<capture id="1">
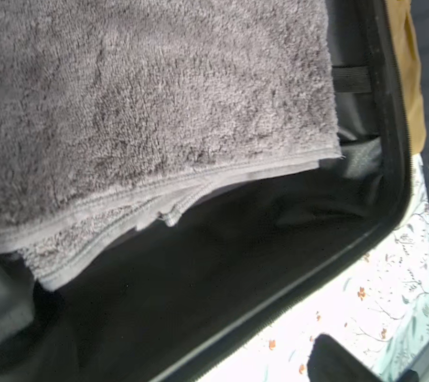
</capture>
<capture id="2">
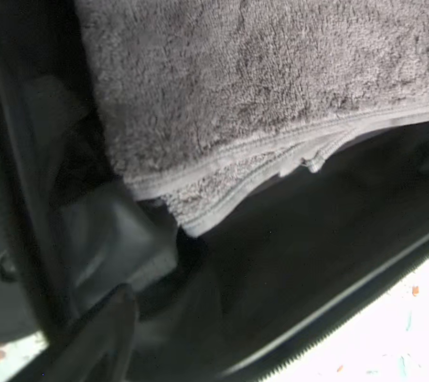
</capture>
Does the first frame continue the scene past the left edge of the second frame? no
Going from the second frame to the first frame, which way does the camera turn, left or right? right
